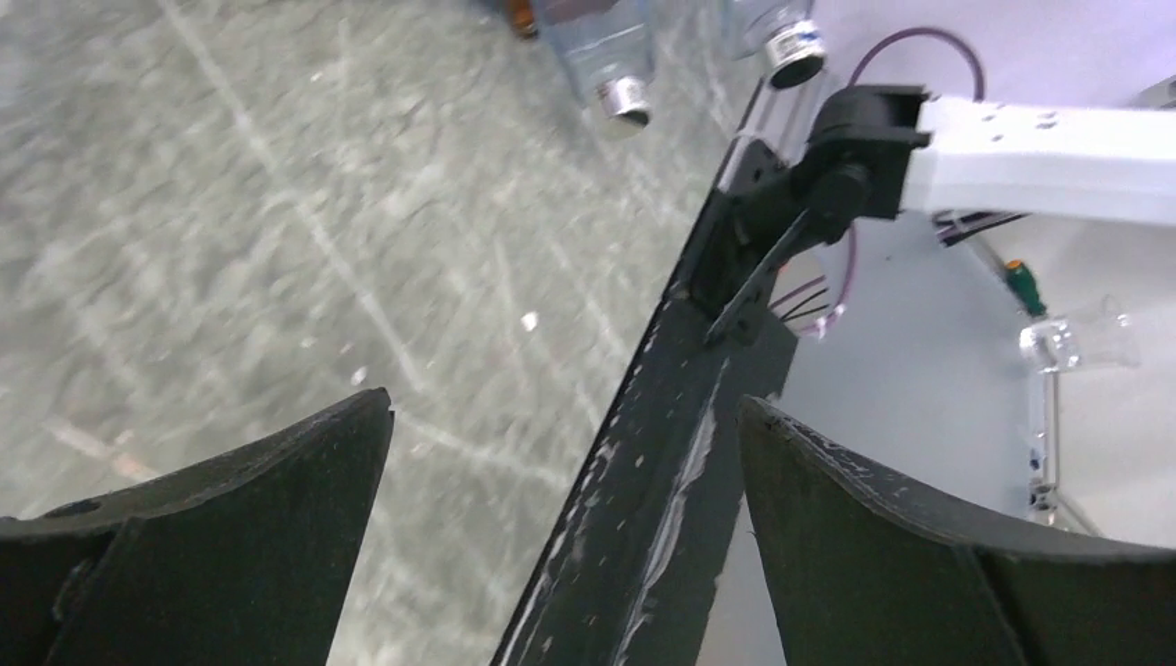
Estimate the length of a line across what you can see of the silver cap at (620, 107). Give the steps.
Physical size: about 2.8 cm
Edges: (598, 112), (647, 102)
Size in the image = sqrt((647 - 598)^2 + (112 - 102)^2) = 50 px
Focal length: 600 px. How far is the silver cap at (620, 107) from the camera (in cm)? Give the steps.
Depth = focal length * physical size / size in the image = 600 * 2.8 / 50 = 33.6 cm
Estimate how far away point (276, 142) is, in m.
0.31
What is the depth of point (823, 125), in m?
0.40
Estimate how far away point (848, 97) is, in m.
0.40
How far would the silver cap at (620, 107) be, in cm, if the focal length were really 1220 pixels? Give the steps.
Depth = focal length * physical size / size in the image = 1220 * 2.8 / 50 = 68.3 cm
